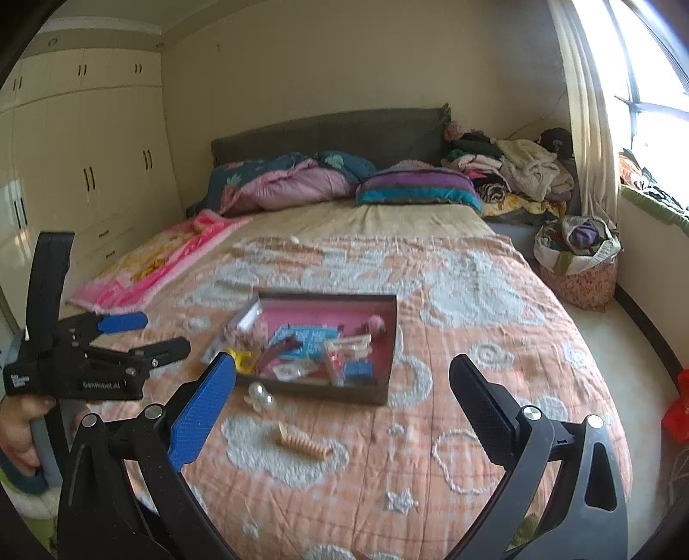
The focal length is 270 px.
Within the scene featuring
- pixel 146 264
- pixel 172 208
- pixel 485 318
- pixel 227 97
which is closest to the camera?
pixel 485 318

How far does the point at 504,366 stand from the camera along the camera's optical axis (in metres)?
0.337

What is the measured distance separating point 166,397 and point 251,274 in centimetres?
43.9

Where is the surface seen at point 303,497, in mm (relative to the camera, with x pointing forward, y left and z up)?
(223, 44, -242)

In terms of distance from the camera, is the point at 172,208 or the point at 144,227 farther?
the point at 172,208

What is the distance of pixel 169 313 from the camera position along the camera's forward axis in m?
0.582

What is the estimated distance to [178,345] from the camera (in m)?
0.167

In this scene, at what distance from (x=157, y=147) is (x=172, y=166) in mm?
334

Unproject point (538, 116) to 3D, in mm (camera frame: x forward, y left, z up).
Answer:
(1456, -1695, 1437)

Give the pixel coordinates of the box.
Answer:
[390, 345]

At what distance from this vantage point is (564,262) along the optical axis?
1.024 metres

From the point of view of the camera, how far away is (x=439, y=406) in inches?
12.10

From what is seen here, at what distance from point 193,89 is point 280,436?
313.8 centimetres

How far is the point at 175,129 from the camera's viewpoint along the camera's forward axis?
84.30 inches

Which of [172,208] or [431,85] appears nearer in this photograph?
[431,85]

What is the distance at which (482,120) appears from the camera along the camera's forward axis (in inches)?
66.15

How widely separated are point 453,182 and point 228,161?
6.509 feet

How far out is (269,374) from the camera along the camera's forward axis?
39.2 centimetres
